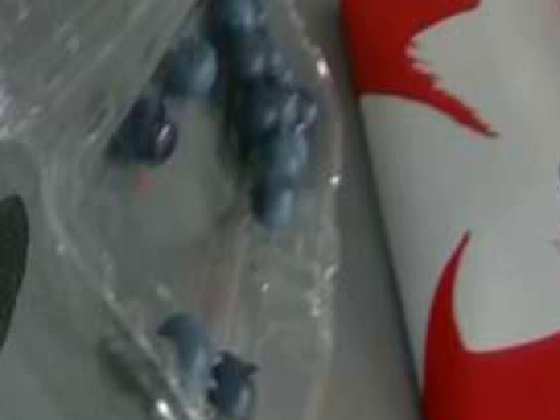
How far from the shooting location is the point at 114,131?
0.214 metres

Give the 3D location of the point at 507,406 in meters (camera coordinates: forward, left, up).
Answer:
(0.380, -0.127, -0.082)

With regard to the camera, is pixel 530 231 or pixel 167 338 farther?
pixel 530 231

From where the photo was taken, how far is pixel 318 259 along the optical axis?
1.090 feet

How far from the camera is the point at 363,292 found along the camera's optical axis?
1.241ft

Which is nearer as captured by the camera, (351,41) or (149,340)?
(149,340)

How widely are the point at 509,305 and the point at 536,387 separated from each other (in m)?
0.036

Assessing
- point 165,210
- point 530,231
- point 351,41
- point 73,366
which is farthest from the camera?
point 351,41

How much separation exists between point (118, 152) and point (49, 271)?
48 millimetres

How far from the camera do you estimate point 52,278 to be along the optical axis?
17.6cm

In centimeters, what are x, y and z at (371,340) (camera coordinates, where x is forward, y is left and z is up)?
(37.1, -5.0, -5.4)

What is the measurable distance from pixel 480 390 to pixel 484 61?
150 millimetres

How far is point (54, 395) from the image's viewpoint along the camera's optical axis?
0.167 m

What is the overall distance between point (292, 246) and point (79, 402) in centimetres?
15.0

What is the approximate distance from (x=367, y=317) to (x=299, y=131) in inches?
4.49

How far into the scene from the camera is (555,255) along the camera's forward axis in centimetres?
37.2

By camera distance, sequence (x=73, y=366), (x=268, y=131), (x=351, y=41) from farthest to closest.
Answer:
(x=351, y=41) → (x=268, y=131) → (x=73, y=366)

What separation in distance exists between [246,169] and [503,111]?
0.188m

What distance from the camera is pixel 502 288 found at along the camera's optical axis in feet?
1.262

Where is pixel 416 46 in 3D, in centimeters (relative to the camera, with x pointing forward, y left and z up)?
(43.5, -9.0, 8.3)

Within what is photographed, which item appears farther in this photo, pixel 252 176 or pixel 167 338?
pixel 252 176

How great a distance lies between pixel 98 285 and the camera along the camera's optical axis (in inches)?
7.54

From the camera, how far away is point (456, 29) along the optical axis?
0.423 metres
